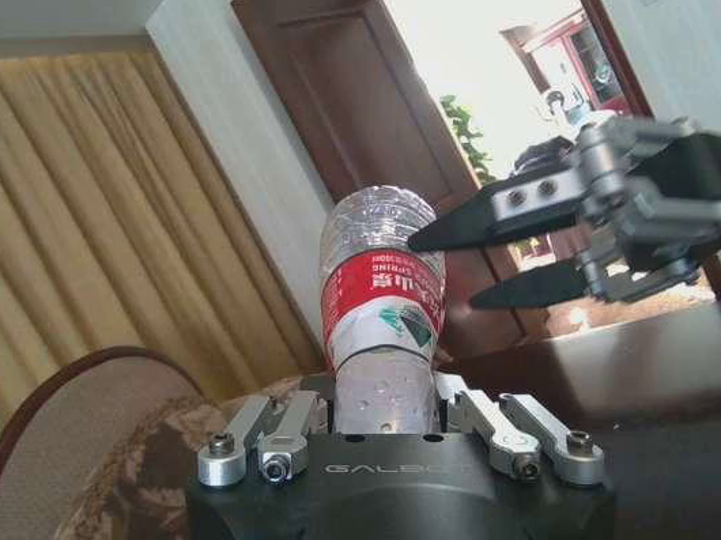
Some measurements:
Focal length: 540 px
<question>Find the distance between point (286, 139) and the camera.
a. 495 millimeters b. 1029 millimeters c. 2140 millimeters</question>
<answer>c. 2140 millimeters</answer>
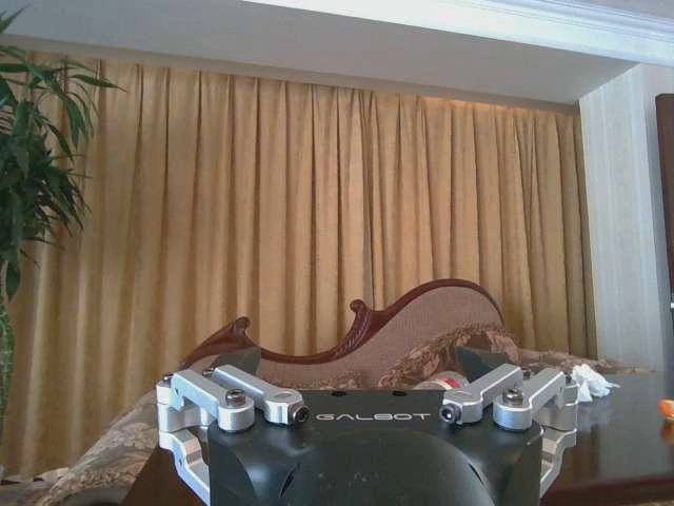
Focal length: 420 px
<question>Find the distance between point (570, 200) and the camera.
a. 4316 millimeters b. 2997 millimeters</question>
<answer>b. 2997 millimeters</answer>
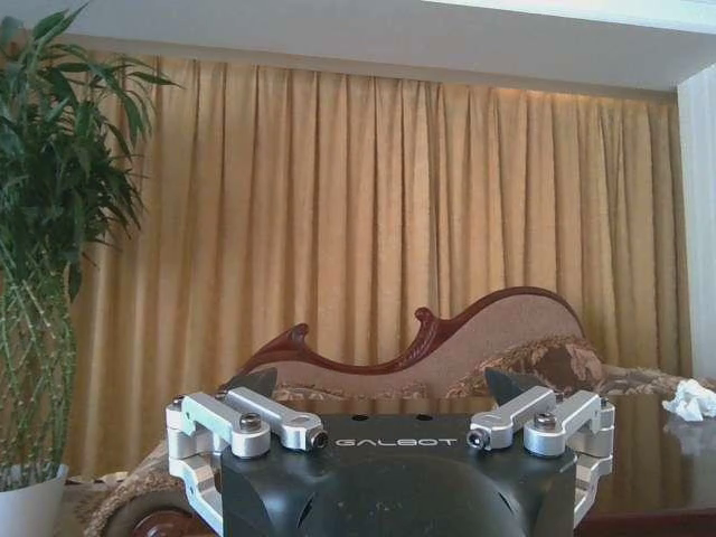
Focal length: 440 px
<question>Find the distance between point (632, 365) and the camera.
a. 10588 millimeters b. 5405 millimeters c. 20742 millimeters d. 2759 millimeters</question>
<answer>d. 2759 millimeters</answer>
